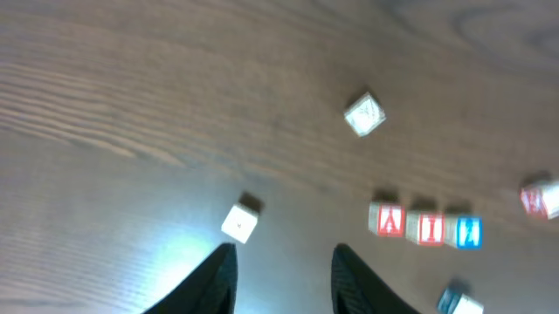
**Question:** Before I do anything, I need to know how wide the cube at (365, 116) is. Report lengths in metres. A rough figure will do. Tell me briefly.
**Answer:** The cube at (365, 116): about 0.04 m.

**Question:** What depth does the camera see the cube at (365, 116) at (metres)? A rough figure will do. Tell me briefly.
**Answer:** 0.32 m.

